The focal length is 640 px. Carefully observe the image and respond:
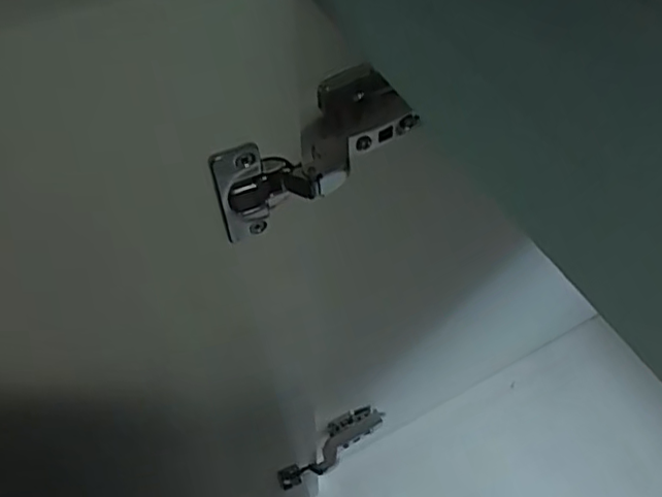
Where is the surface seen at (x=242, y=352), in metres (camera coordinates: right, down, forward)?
(-0.059, 0.069, 0.429)

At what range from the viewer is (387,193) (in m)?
0.350

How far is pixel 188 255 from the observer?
313mm

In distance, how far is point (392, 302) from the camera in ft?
1.472

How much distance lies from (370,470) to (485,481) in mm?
137

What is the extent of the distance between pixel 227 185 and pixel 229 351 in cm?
16.4

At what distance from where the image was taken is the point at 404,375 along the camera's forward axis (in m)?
0.826

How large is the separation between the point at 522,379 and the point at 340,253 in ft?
1.832

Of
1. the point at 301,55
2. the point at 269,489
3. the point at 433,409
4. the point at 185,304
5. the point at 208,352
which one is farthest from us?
the point at 433,409

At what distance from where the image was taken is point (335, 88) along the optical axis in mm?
311

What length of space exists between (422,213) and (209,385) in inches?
7.51

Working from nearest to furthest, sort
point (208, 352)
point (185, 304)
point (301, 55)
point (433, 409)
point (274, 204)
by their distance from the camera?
1. point (301, 55)
2. point (274, 204)
3. point (185, 304)
4. point (208, 352)
5. point (433, 409)

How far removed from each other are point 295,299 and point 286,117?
145 mm

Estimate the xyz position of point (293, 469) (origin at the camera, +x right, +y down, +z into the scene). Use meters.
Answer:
(-0.038, 0.222, 0.646)

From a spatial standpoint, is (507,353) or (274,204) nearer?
(274,204)

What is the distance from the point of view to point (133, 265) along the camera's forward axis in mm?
307

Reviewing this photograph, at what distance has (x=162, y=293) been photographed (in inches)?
13.55

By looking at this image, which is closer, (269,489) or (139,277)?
(139,277)

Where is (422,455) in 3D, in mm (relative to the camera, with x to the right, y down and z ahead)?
(111, 253, 786)

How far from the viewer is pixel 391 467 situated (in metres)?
0.778

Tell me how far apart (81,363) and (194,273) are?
0.114 meters

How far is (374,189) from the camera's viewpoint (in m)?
0.343

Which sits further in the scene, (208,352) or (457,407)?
(457,407)
